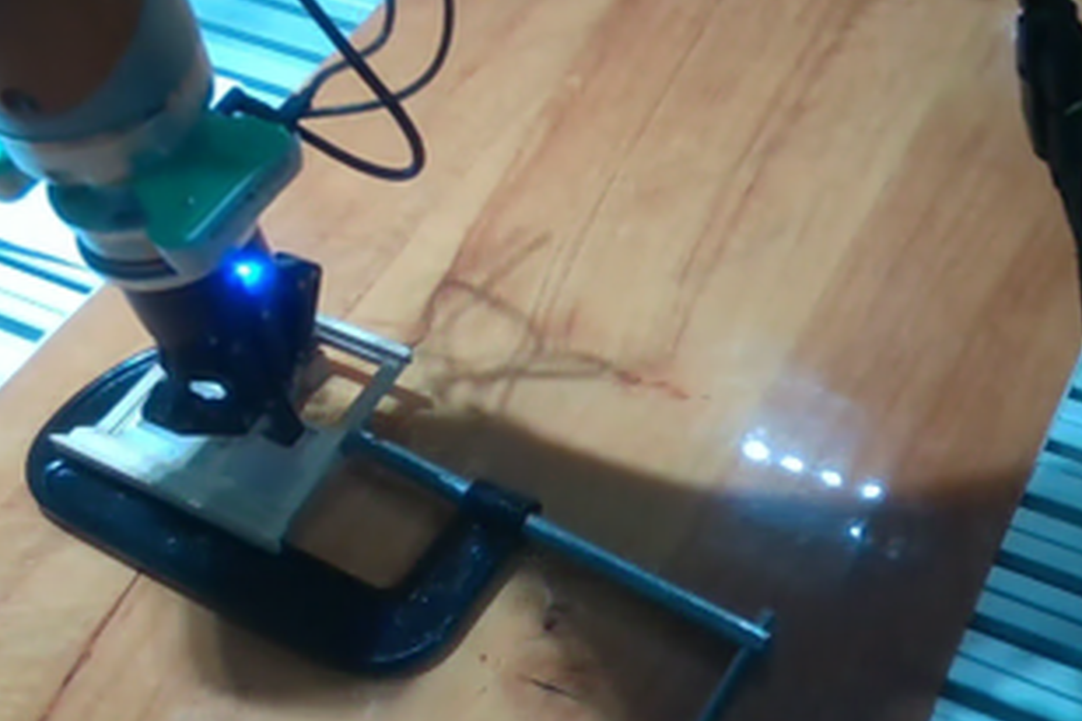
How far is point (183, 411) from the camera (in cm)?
82.6
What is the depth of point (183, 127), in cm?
71.4
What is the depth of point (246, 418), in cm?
87.3
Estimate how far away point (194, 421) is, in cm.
83.5
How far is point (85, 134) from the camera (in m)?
0.678
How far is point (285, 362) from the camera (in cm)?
88.7
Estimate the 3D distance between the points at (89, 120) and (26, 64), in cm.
4.1
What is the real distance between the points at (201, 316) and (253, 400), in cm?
9.2
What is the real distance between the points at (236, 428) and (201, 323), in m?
0.090
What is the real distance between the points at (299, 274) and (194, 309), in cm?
10.1
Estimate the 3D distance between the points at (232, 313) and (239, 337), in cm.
4.9
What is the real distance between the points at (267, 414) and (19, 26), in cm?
31.3
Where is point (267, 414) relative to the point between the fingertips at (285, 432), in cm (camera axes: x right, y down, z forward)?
0.0, -1.1, -4.0
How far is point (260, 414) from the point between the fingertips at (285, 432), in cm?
4.7
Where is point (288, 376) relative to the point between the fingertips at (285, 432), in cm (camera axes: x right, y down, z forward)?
1.0, -3.2, -3.5
